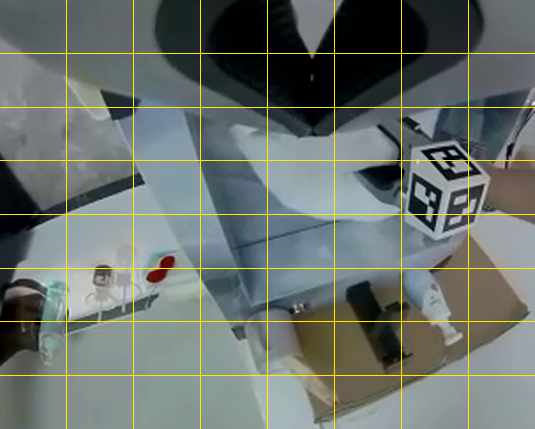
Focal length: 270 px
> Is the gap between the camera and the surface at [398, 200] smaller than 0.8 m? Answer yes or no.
Yes.
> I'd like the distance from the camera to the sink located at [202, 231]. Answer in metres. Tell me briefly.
0.289 m or so.
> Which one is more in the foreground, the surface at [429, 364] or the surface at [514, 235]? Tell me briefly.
Should be the surface at [429, 364].
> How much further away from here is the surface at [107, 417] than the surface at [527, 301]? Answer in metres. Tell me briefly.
0.129 m farther.
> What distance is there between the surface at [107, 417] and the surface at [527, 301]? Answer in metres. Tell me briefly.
About 1.257 m.
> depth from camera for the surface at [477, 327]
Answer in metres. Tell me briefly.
0.448 m, roughly.
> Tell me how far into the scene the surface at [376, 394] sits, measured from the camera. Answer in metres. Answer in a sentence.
I'd estimate 0.398 m.
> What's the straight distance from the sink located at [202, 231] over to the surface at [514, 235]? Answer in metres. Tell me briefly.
Close to 0.920 m.
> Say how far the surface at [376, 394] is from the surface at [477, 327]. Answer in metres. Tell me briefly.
0.292 m
